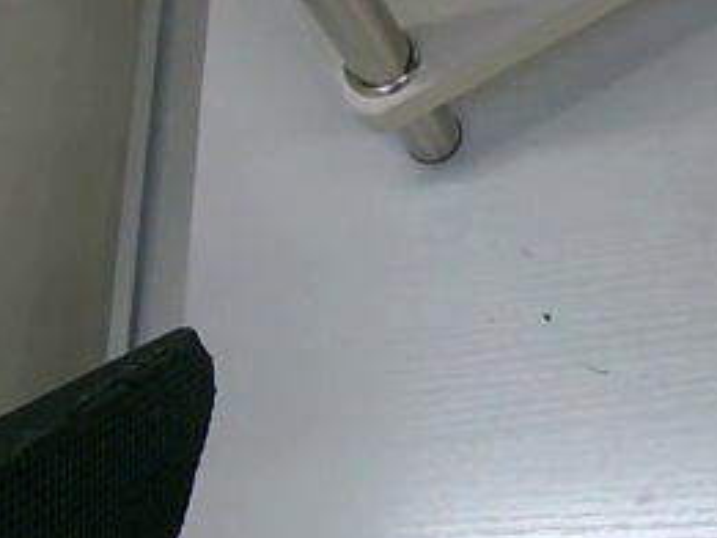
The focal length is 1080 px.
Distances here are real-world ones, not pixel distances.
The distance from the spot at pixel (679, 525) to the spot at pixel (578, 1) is 7.8in.
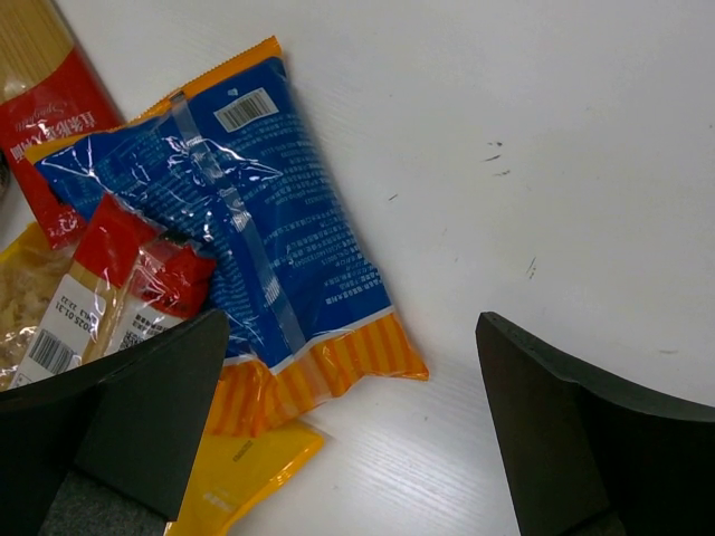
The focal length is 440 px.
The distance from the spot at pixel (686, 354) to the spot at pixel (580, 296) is 3.6in.
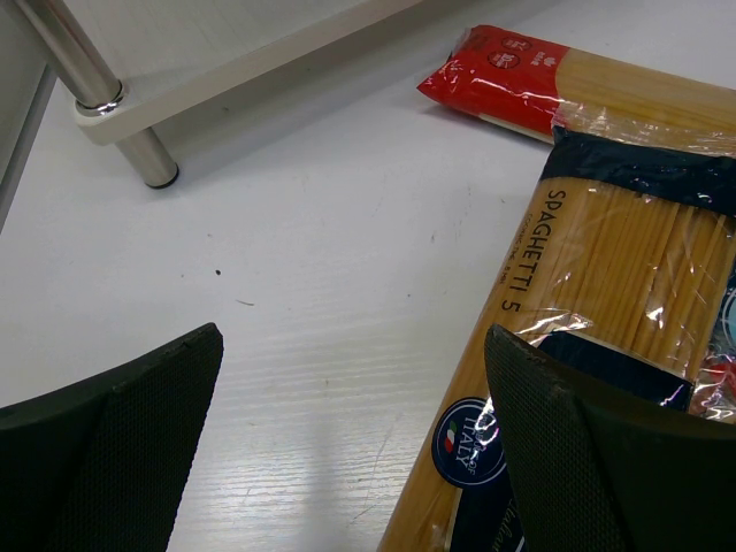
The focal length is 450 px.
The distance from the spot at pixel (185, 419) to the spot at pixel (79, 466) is 1.7in.
